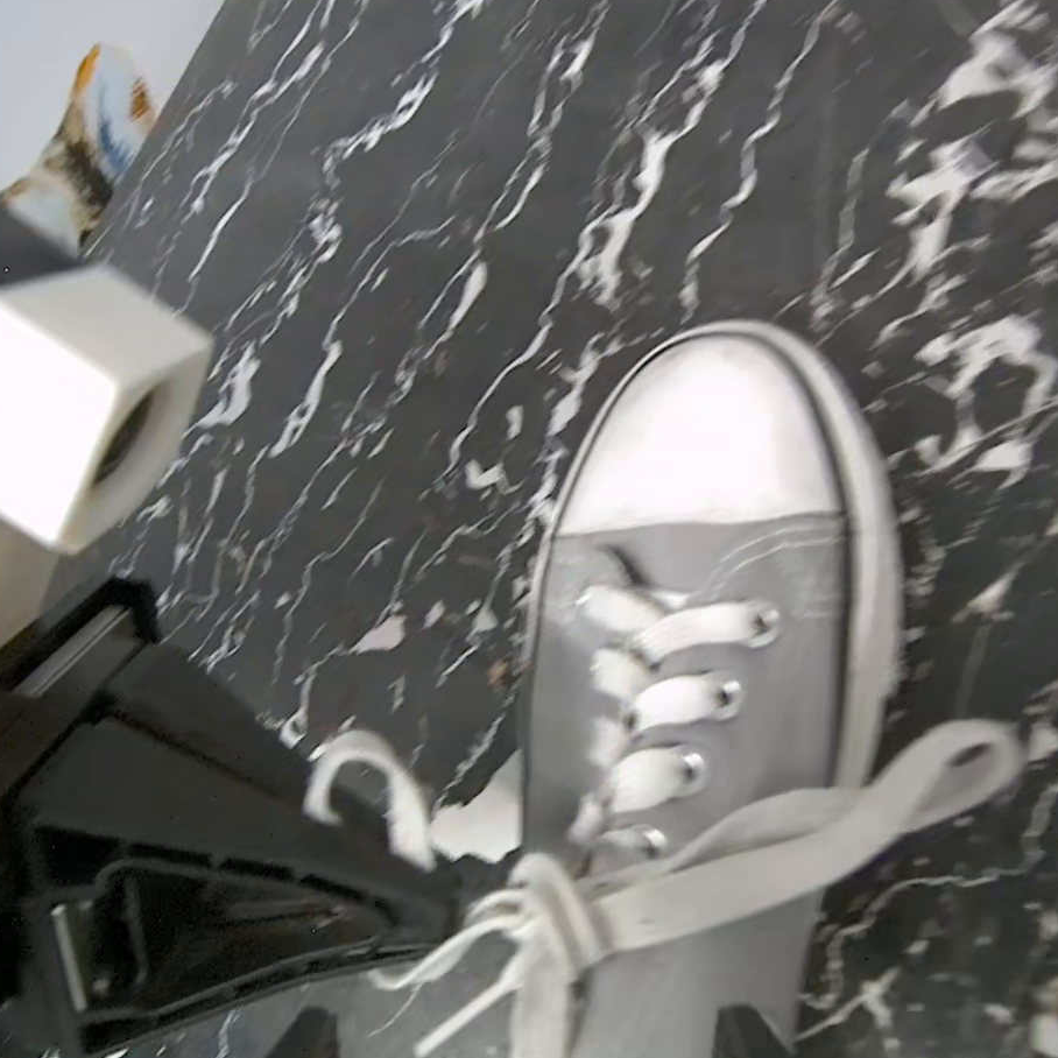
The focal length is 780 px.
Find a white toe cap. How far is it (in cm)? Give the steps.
Pixel: (705, 448)
Opposite edges: (589, 437), (819, 421)
Apparent span = sqrt((819 - 589)^2 + (437 - 421)^2) = 231 px
Real span ≈ 5.6 cm
Depth = focal length * real span / apparent span = 780 * 5.6 / 231 = 18.9 cm
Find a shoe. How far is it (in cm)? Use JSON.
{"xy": [720, 569], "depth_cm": 16.8}
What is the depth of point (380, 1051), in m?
0.22
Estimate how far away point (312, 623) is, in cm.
29.2
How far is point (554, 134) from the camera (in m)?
0.31
